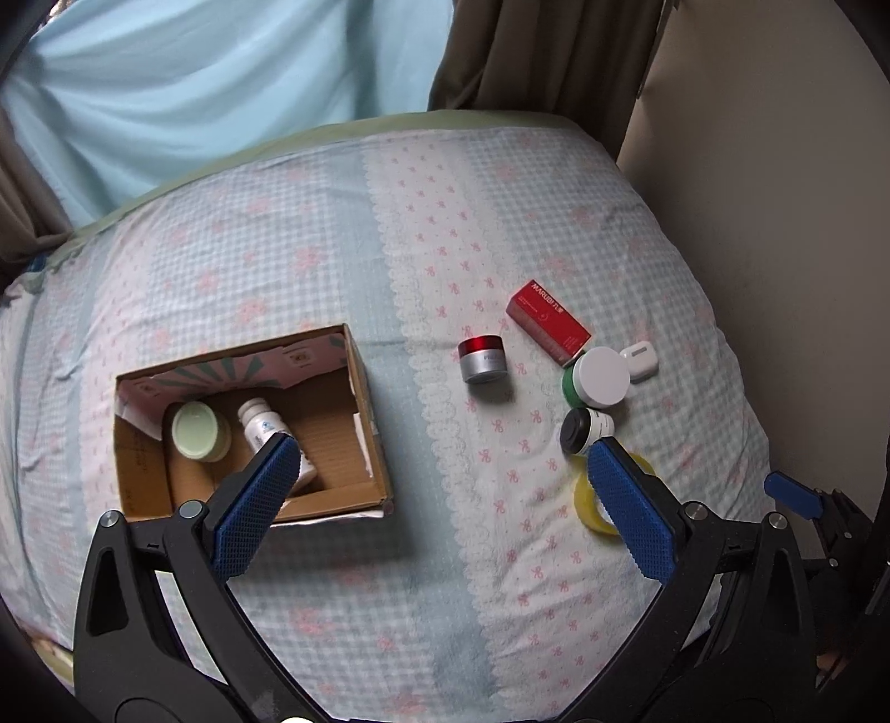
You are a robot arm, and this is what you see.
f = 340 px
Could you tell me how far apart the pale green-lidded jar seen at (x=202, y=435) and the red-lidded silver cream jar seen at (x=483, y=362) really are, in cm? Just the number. 33.4
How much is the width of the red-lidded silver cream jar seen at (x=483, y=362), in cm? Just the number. 5.0
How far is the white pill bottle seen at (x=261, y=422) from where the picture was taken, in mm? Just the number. 319
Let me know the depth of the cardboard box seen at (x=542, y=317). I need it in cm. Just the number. 39.6
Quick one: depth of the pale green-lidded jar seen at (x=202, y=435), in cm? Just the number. 30.7
